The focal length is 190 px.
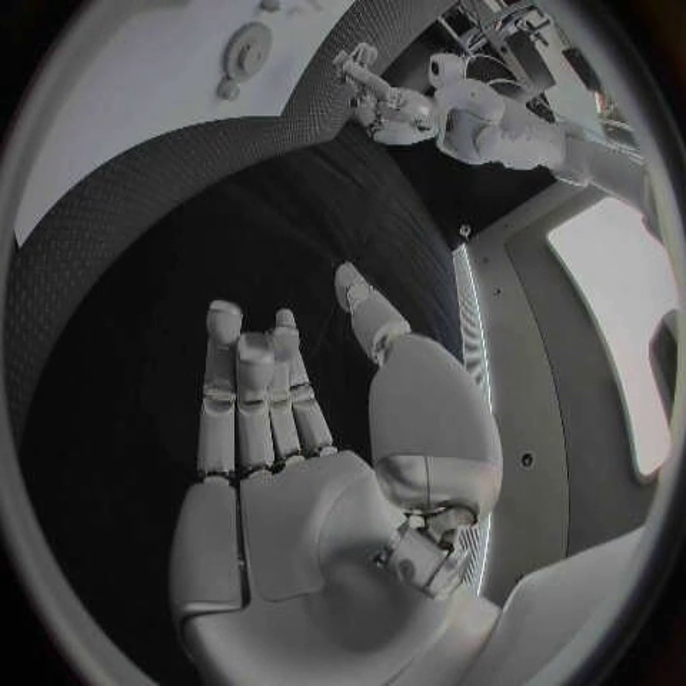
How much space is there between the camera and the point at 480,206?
217.8 centimetres

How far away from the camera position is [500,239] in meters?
2.013

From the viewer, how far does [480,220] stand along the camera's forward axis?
2.322 meters

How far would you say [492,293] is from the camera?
1.989m

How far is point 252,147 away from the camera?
261 millimetres

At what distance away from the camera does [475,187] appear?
2.049 meters

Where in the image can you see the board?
[115, 86]

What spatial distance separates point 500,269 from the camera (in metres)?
1.928

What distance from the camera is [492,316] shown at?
6.250ft
